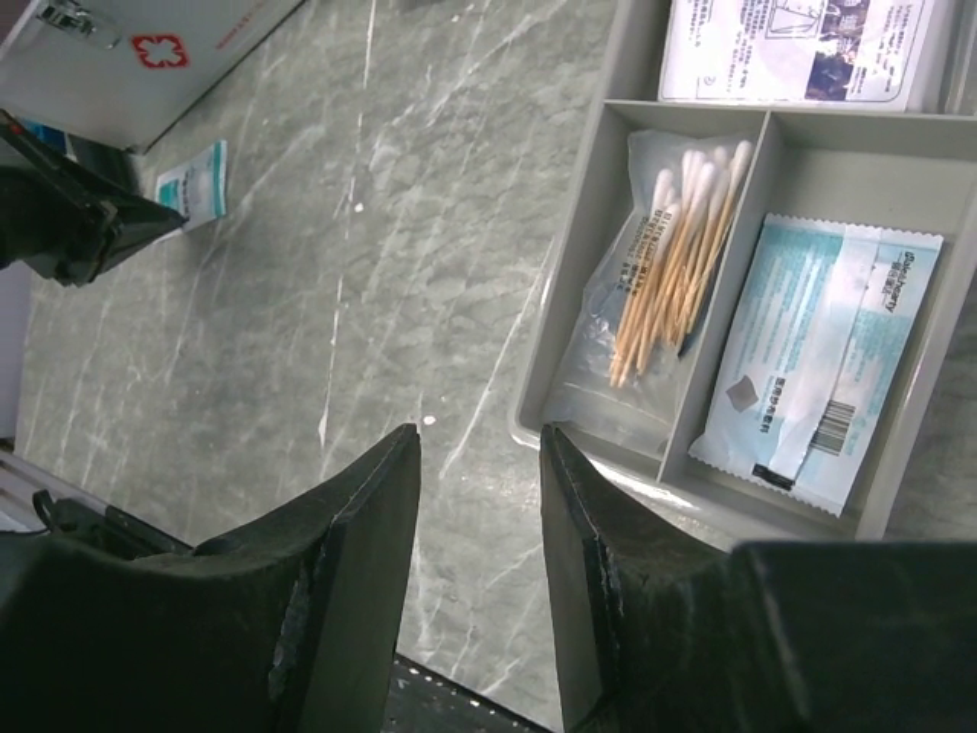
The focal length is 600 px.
Horizontally, the slightly glossy blue sachet at pixel (817, 359) is offset from the gripper to the right.
The lateral move that lines the hand up with the tray at pixel (573, 275) is 0.04 m to the right.
In the pointing direction, the distance still to close between the jaws and the tray at pixel (573, 275) is 0.11 m.
